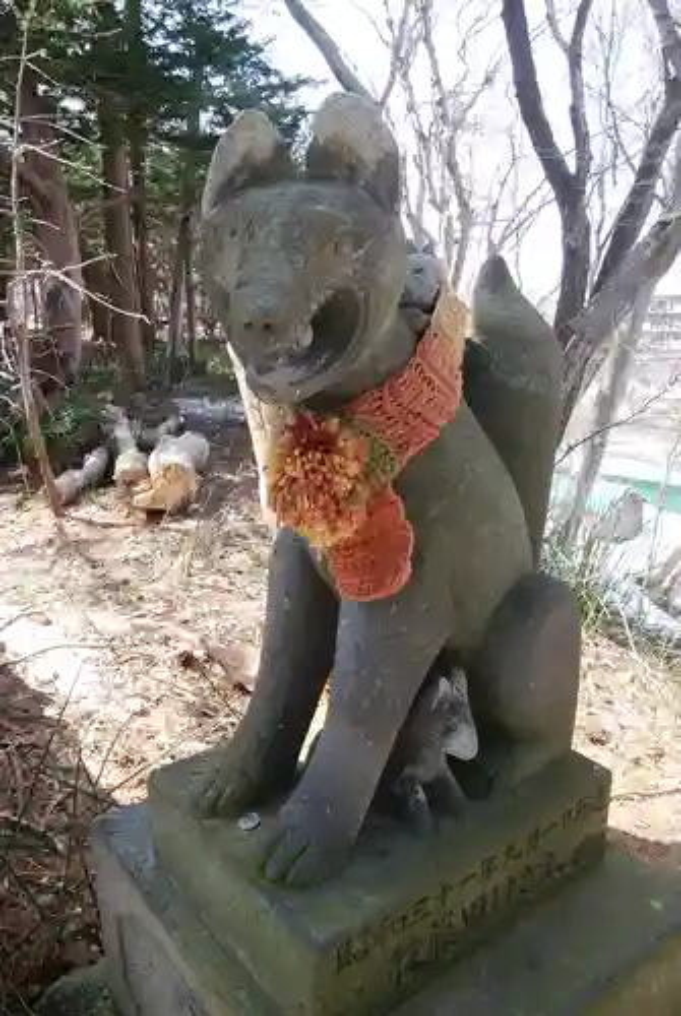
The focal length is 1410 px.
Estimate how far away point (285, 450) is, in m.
1.269
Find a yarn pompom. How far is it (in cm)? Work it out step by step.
Location: (320, 478)
Opposite edges: (314, 415), (326, 545)
Size in the image = √((326 - 314)² + (545 - 415)²) = 131 px
Physical size ≈ 11.5 cm
Distance = focal length · physical size / size in the image = 1410 · 11.5 / 131 = 123.8 cm
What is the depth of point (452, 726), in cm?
139.1
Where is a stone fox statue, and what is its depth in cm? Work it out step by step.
Location: (379, 490)
Opposite edges: (342, 94), (348, 856)
Size in the image = √((348 - 342)² + (856 - 94)²) = 762 px
Physical size ≈ 70.7 cm
Distance = focal length · physical size / size in the image = 1410 · 70.7 / 762 = 130.8 cm
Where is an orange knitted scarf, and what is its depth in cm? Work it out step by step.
Location: (366, 464)
Opposite edges: (326, 557), (452, 297)
Size in the image = √((452 - 326)² + (557 - 297)²) = 289 px
Physical size ≈ 25.7 cm
Distance = focal length · physical size / size in the image = 1410 · 25.7 / 289 = 125.4 cm
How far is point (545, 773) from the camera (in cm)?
147.7
